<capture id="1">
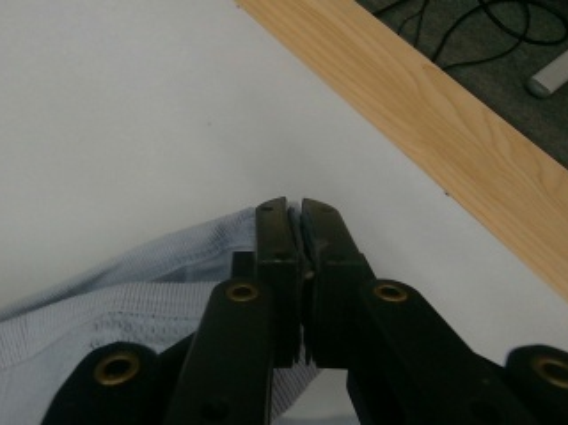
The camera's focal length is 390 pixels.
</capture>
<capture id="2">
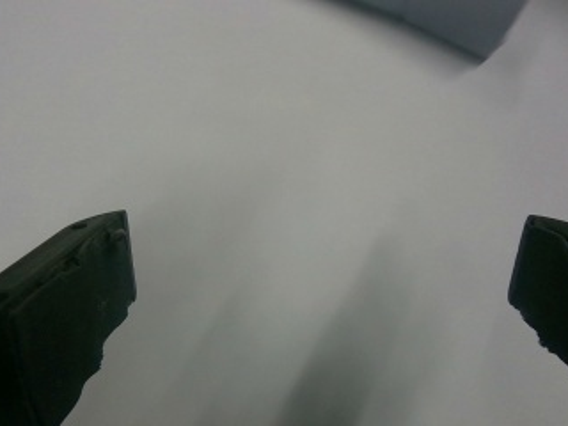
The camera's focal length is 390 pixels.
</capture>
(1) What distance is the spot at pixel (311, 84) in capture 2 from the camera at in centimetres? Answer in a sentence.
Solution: The camera is 19.3 centimetres from the spot at pixel (311, 84) in capture 2.
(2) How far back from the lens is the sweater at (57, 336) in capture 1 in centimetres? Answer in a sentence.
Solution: It's 17.2 centimetres away.
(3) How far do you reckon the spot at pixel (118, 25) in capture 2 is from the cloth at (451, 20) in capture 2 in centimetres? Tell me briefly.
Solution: About 17.7 centimetres.
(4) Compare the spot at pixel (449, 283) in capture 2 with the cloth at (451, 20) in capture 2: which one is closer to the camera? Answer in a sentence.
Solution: The spot at pixel (449, 283) in capture 2 is closer to the camera.
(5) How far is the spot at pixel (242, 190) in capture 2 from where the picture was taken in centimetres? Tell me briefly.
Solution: 15.9 centimetres, roughly.
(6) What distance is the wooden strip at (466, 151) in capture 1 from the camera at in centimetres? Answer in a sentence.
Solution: The wooden strip at (466, 151) in capture 1 sits about 28.2 centimetres away.
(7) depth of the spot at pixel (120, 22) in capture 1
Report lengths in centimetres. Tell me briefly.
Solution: 26.9 centimetres from the camera.
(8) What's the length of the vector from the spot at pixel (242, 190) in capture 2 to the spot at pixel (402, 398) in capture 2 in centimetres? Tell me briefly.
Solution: Looks like 9.6 centimetres.
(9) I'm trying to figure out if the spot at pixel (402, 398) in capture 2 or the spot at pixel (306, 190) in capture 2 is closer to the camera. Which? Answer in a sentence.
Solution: The spot at pixel (402, 398) in capture 2 is closer to the camera.
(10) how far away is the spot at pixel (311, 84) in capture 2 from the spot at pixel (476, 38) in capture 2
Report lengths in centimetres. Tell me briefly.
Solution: roughly 10.0 centimetres
